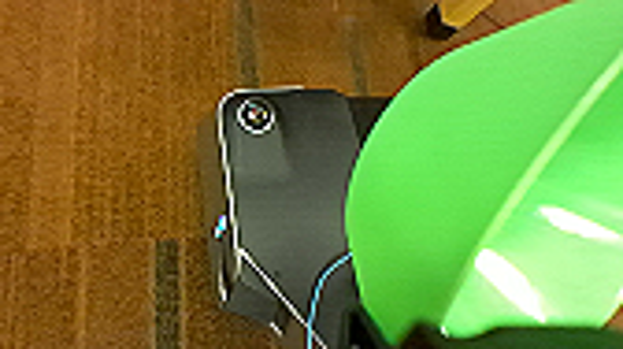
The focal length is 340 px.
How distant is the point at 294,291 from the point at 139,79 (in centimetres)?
61.6

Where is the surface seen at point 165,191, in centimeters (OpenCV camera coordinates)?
(-31.9, 3.6, 73.4)

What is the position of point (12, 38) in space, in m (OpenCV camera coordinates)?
(-0.628, -0.286, 0.706)

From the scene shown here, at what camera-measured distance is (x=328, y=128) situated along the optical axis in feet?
1.825

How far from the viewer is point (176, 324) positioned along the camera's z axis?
0.681 metres

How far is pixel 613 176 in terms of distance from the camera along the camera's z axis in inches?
7.13

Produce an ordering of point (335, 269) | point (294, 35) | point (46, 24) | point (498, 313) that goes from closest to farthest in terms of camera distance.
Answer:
1. point (498, 313)
2. point (335, 269)
3. point (46, 24)
4. point (294, 35)

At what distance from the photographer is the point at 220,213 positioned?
1.707 ft

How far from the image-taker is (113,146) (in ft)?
2.367

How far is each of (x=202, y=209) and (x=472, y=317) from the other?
653 millimetres

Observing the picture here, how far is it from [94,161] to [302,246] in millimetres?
505

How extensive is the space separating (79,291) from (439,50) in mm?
1224

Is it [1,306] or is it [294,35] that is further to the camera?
[294,35]

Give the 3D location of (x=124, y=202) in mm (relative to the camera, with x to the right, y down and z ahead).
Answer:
(-391, 58, 702)

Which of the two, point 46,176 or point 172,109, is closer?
point 46,176

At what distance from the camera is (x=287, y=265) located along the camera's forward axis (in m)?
0.479

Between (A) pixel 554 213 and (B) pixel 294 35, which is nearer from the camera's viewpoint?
(A) pixel 554 213

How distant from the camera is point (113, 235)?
680mm

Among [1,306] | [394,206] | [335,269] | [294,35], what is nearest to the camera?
[394,206]

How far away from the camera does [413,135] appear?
0.427ft

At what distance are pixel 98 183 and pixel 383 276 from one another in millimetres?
734

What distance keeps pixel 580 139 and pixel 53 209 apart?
80.9cm

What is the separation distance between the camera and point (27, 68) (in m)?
0.703
